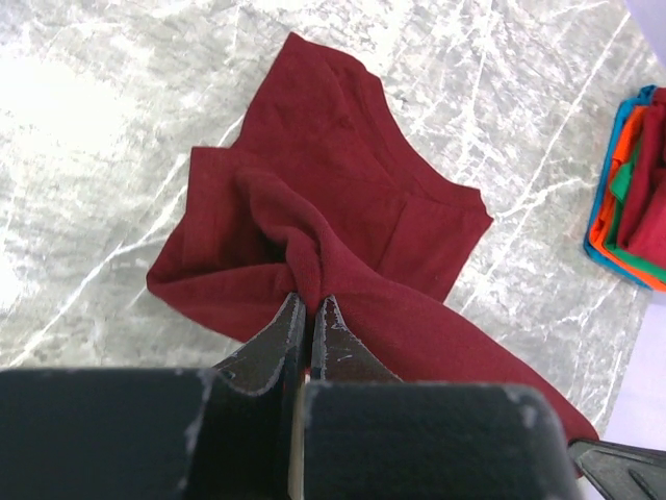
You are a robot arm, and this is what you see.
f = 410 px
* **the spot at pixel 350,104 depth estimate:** 0.319 metres.
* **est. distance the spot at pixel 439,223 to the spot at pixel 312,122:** 0.157 metres.
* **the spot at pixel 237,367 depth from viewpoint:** 0.080 metres.
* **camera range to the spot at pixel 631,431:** 0.641 metres.
